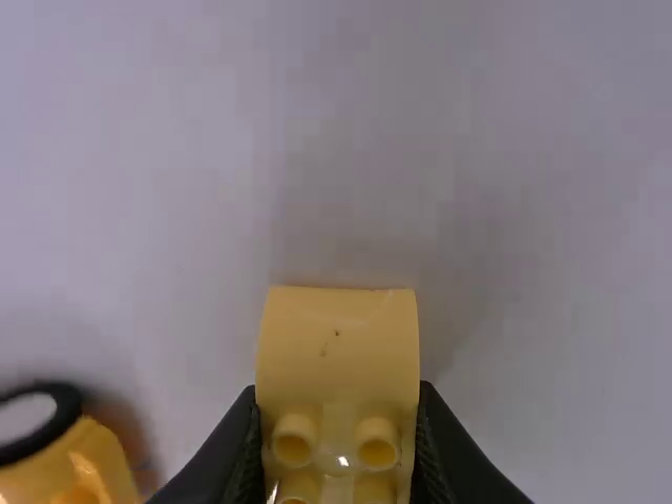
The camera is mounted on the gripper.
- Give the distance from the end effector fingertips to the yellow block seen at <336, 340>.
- 2.4 centimeters.
